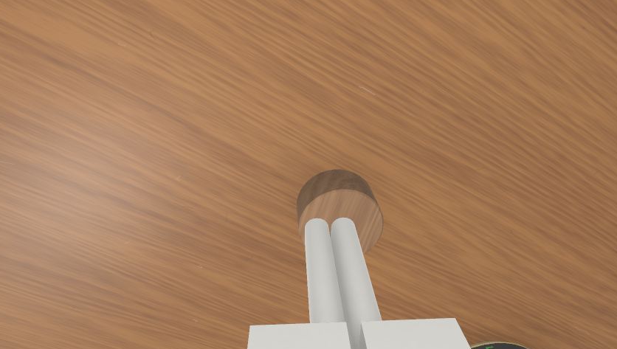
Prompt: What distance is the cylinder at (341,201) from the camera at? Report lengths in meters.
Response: 0.161

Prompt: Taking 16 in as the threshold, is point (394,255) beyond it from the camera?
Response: no

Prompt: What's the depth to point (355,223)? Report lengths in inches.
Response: 6.6

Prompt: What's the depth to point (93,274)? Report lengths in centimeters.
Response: 19.4

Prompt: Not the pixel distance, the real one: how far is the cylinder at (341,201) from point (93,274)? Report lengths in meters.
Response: 0.133

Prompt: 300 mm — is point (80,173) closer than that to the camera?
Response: yes

